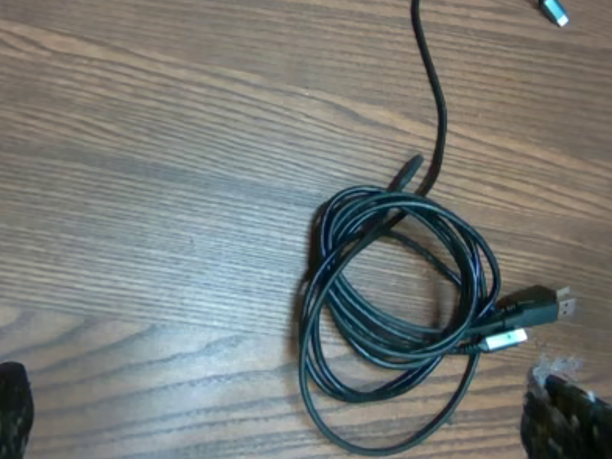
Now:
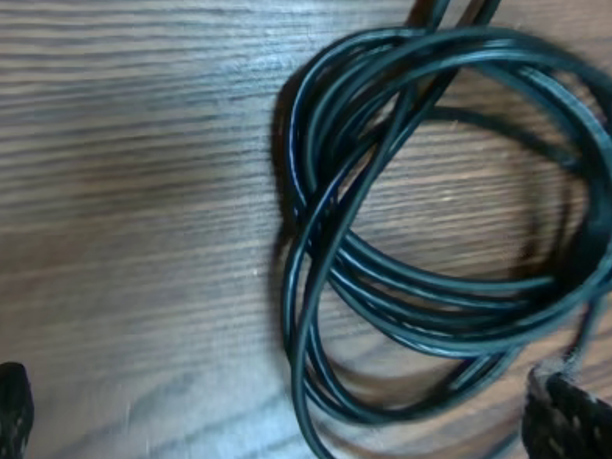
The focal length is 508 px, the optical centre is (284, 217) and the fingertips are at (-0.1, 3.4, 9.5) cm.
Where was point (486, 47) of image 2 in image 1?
[418, 204]
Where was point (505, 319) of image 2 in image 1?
[417, 346]
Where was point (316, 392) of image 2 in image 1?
[313, 370]
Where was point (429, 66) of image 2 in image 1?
[392, 203]
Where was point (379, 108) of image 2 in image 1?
[365, 220]
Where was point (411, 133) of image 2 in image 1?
[380, 237]
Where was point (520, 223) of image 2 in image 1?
[430, 308]
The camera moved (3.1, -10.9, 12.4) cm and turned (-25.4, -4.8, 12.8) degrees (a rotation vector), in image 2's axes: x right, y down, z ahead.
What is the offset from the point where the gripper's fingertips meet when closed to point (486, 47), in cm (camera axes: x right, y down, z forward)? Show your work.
Same point in image 1: (418, 204)
Lens distortion: small
Corrected for the turn = (418, 204) rotated by (25.4, 4.8, -12.8) degrees = (452, -85)
Shift in y = -85 − 47 = -132 px
Pixels from centre = -85 − 217 = -302 px
Depth = (focal length × move down − pixels from centre × move ahead) ÷ shift = (508 × (-10.9) − (-302) × 12.4) ÷ (-132) = (-5537.2 − (-3744.8)) ÷ (-132) = -1792.4 ÷ (-132) = 13.6 cm
Right of the camera = (x − centre x) × depth ÷ focal length = (486 − 284) × 13.6 ÷ 508 = 5.4 cm
Down from the camera = (y − centre y) × depth ÷ focal length = (47 − 217) × 13.6 ÷ 508 = -4.6 cm
From the fingertips = (right, down, depth) − fingertips = (5.4, -4.6, 13.6) − (-0.1, 3.4, 9.5) = (5.5, -8.0, 4.1) cm
Is that point where the fingertips would close? no
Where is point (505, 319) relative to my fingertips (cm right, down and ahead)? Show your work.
Same point in image 1: (417, 346)
Lens distortion: small
Corrected for the turn = (417, 346) rotated by (25.4, 4.8, -12.8) degrees = (464, 80)
Shift in y = 80 − 319 = -239 px
Pixels from centre = 80 − 217 = -137 px
Depth = (focal length × move down − pixels from centre × move ahead) ÷ shift = (508 × (-10.9) − (-137) × 12.4) ÷ (-239) = (-5537.2 − (-1698.8)) ÷ (-239) = -3838.4 ÷ (-239) = 16.1 cm
Right of the camera = (x − centre x) × depth ÷ focal length = (505 − 284) × 16.1 ÷ 508 = 7.0 cm
Down from the camera = (y − centre y) × depth ÷ focal length = (319 − 217) × 16.1 ÷ 508 = 3.2 cm
From the fingertips = (right, down, depth) − fingertips = (7.0, 3.2, 16.1) − (-0.1, 3.4, 9.5) = (7.1, -0.2, 6.6) cm
Is that point where the fingertips would close? no
